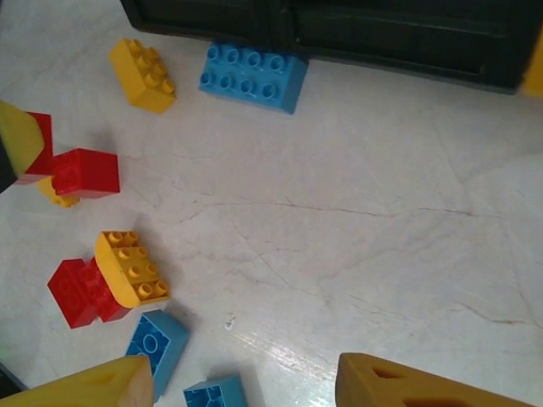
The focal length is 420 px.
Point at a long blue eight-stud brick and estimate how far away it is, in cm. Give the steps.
Pixel: (254, 74)
Edge pixels: (246, 102), (259, 51)
Size in the image = √((259 − 246)² + (102 − 51)²) = 53 px
Actual size ≈ 3.0 cm
Depth = focal length × actual size ÷ size in the image = 420 × 3.0 ÷ 53 = 23.8 cm
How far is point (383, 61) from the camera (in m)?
0.199
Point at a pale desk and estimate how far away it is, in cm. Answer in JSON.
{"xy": [413, 228], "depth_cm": 22.1}
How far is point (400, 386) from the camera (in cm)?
7.3
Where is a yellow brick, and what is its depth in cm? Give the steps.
Pixel: (143, 74)
Edge pixels: (125, 38), (160, 112)
Size in the image = √((160 − 125)² + (112 − 38)²) = 82 px
Actual size ≈ 5.7 cm
Depth = focal length × actual size ÷ size in the image = 420 × 5.7 ÷ 82 = 29.2 cm
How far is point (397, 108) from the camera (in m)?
0.226
